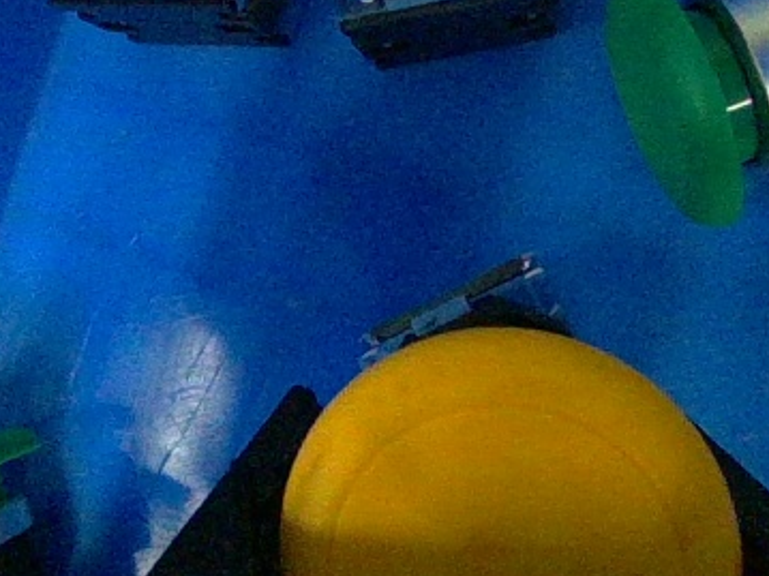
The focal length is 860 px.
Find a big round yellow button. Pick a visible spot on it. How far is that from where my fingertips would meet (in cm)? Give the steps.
Where the fingertips would meet: at (460, 398), depth ≈ 10.2 cm
Big round yellow button: at (510, 547), depth ≈ 7.2 cm
Ahead = object depth − fingertip depth = 7.2 − 10.2 = -3.0 cm
Right of the fingertips ≈ 0.2 cm
Down from the fingertips ≈ 0.7 cm
Straight-line distance = √(ahead² + right² + down²) = √((-3.0)² + 0.2² + 0.7²) = 3.1 cm
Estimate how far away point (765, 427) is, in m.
0.135
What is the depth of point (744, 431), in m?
0.135
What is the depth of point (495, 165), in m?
0.147
